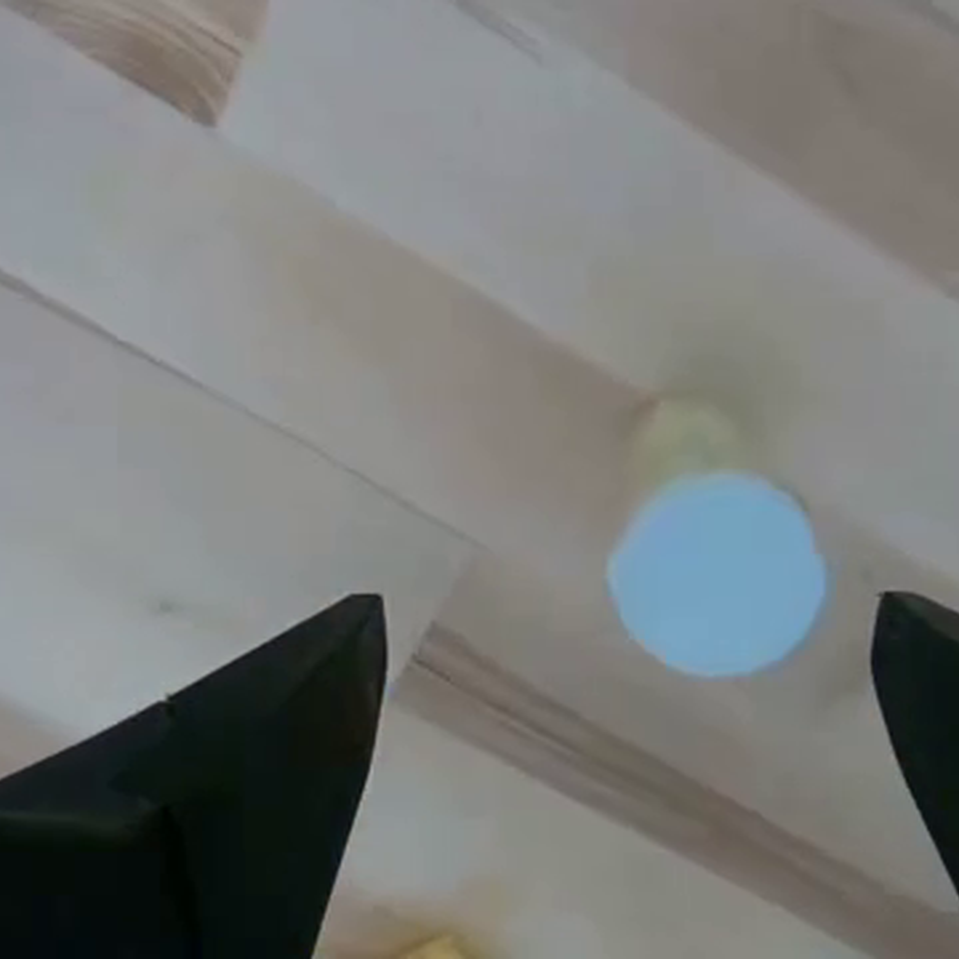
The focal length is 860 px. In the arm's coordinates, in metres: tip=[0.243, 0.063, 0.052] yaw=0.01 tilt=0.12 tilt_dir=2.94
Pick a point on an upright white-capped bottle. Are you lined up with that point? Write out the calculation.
Upright white-capped bottle: pixel (717, 566)
Where the gripper would land: (638, 626)
Error right in the picture: about 0.010 m
Error up in the picture: about 0.009 m
Picture right, in the arm's axes = (cos(yaw), sin(yaw)) = (cos(0.01), sin(0.01)) = (1.000, 0.010)
Picture up, in the arm's axes = (-sin(yaw), cos(yaw)) = (-0.010, 1.000)
Move = error right * picture right + error up * picture up = 0.010 * (1.000, 0.010) + 0.009 * (-0.010, 1.000) = (0.010, 0.009) m
Target = tip + move = (0.243, 0.063) + (0.010, 0.009) = (0.253, 0.072) m
Distance to move = sqrt(0.010^2 + 0.009^2) = 0.013 m
Lined up (within 0.02 m)? 0.013 < 0.02, so yes
